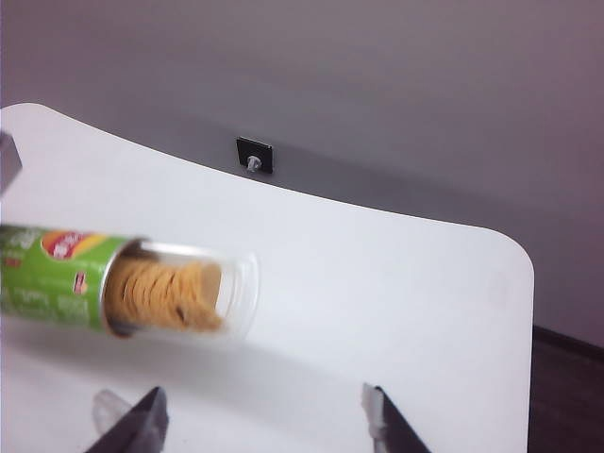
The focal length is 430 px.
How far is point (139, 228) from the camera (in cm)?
49.4
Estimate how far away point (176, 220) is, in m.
0.504
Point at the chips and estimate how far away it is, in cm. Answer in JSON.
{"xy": [165, 293], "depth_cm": 26.2}
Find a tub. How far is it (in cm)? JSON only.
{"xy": [47, 274], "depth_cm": 26.6}
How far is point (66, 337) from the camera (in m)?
0.408
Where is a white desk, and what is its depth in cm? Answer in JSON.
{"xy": [377, 284], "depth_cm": 45.9}
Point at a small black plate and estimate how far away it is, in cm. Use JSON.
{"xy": [253, 150], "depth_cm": 103.5}
